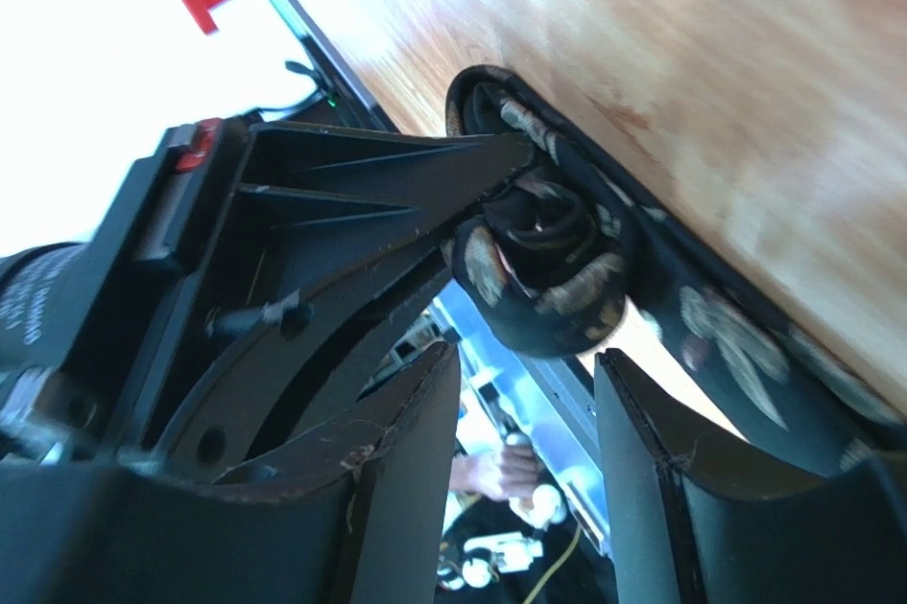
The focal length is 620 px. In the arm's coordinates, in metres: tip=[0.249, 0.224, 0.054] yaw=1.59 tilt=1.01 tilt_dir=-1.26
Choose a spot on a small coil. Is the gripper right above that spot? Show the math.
Small coil: at (539, 263)
Where the gripper would land: (556, 332)
Error right in the image: about -0.016 m
Error up in the image: about 0.005 m
Image right, in the arm's axes = (cos(yaw), sin(yaw)) = (cos(1.59), sin(1.59)) = (-0.019, 1.000)
Image up, in the arm's axes = (-sin(yaw), cos(yaw)) = (-1.000, -0.019)
Move = error right * image right + error up * image up = -0.016 * (-0.019, 1.000) + 0.005 * (-1.000, -0.019) = (-0.005, -0.016) m
Goal = tip + move = (0.249, 0.224) + (-0.005, -0.016) = (0.244, 0.208) m
Distance to move = sqrt((-0.005)^2 + (-0.016)^2) = 0.017 m
Lined up (within 0.02 m)? 0.017 < 0.02, so yes
